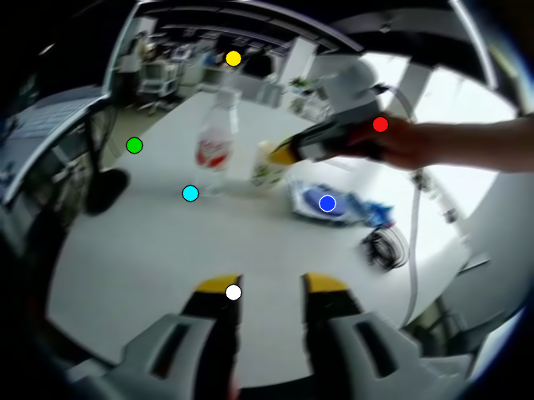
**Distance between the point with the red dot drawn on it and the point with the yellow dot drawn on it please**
254.4 centimetres

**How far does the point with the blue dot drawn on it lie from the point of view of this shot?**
37.9 centimetres

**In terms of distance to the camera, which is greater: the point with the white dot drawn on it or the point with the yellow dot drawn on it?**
the point with the yellow dot drawn on it

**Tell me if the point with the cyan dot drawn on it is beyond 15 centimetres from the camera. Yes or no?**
yes

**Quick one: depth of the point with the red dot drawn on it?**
16.3 centimetres

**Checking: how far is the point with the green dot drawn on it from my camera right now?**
31.2 centimetres

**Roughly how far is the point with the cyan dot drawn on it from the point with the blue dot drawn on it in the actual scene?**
28.1 centimetres

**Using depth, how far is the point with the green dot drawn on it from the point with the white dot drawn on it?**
42.1 centimetres

